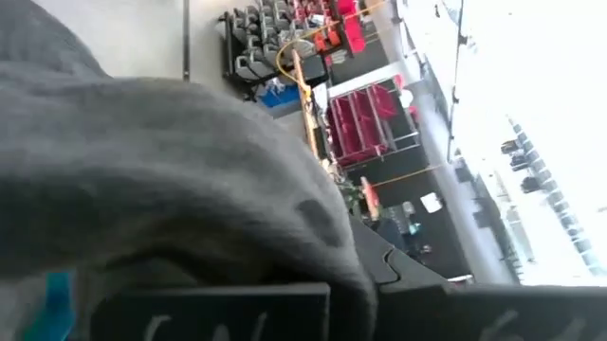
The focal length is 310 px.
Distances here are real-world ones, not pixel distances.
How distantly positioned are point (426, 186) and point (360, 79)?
7.211ft

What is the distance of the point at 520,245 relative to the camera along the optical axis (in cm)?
404.9

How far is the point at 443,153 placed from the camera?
4864 millimetres

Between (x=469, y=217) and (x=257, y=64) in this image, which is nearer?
(x=257, y=64)

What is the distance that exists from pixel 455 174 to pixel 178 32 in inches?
165.11

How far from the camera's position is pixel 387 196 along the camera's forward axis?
16.399 feet

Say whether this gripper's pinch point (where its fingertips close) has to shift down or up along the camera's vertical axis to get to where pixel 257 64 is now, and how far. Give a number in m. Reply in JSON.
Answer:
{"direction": "up", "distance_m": 1.152}

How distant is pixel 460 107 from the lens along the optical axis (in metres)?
4.64

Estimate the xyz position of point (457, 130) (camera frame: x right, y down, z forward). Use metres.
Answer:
(2.393, -0.683, 4.825)

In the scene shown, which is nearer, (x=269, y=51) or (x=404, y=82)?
(x=269, y=51)

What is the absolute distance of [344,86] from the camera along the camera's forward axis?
5.55m

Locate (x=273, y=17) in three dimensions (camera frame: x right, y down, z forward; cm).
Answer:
(-35.6, -171.6, 335.9)

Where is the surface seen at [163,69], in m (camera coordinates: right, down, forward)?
(-1.080, -0.788, 2.313)

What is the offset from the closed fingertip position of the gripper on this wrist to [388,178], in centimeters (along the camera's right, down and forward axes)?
(134.8, 6.5, 495.8)

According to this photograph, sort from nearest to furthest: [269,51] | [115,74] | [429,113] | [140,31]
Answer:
[115,74]
[140,31]
[269,51]
[429,113]

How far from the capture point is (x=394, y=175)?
5.05m

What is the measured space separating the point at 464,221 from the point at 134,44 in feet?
14.88

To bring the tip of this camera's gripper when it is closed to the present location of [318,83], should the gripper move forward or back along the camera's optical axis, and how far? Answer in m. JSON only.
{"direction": "forward", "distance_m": 2.816}

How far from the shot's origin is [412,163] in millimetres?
4992

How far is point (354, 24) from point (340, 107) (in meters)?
2.66

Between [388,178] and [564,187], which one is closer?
[564,187]

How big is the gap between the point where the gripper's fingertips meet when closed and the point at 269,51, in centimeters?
327.5

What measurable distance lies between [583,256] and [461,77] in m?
2.62

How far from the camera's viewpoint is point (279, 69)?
124.06 inches

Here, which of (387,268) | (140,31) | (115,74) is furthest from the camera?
(140,31)

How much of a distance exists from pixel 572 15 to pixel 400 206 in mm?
3005

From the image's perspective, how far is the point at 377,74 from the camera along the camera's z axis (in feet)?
17.70
